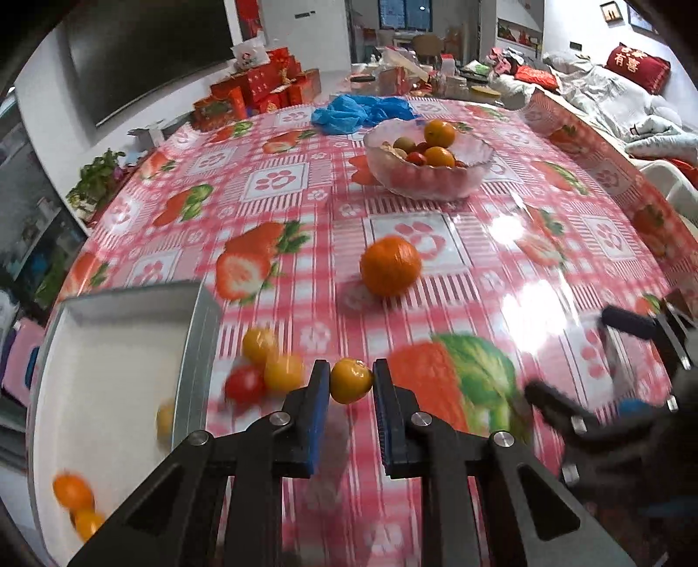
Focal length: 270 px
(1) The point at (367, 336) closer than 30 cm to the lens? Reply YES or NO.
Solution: YES.
